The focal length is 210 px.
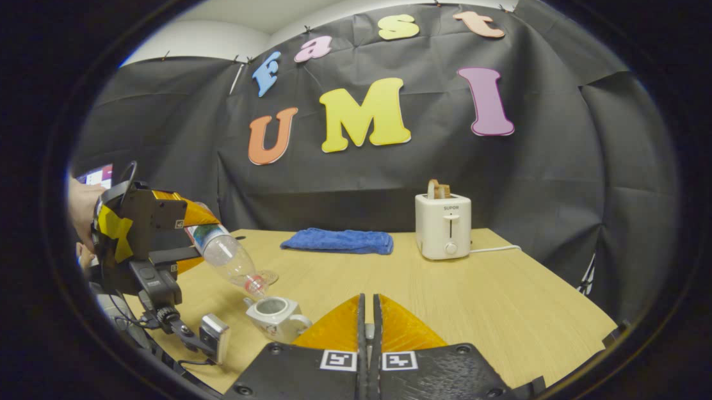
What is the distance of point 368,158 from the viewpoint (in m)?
0.733

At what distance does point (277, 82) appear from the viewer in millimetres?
934

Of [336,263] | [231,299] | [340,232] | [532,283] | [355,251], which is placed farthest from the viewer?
[340,232]

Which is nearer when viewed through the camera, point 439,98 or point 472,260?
point 472,260

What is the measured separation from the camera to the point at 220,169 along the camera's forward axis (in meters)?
1.080

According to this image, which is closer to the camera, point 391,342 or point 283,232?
point 391,342

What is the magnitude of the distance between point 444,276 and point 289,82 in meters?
1.191

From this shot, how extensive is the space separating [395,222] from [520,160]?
1.698ft

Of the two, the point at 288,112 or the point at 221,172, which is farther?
the point at 221,172

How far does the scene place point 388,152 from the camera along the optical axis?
70.0cm

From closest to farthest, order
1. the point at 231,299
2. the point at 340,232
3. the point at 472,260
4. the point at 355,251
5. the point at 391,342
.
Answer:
1. the point at 391,342
2. the point at 231,299
3. the point at 472,260
4. the point at 355,251
5. the point at 340,232

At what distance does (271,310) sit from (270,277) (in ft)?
0.697

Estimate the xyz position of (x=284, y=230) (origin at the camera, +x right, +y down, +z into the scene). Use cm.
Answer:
(-34.0, 15.7, 91.3)

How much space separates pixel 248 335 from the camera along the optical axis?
0.667 ft

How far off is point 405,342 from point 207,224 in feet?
0.906

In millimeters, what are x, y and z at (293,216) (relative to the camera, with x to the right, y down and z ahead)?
(-280, 79, 877)

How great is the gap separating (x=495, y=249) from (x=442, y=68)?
0.741m

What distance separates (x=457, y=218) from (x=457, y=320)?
268 mm

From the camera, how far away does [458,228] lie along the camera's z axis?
0.425 m

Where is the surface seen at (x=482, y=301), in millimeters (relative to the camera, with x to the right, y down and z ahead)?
(204, 189, 246)

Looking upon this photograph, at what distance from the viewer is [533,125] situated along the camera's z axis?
44.1cm

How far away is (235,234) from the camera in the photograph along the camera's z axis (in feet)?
2.824

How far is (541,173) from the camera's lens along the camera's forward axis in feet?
1.517
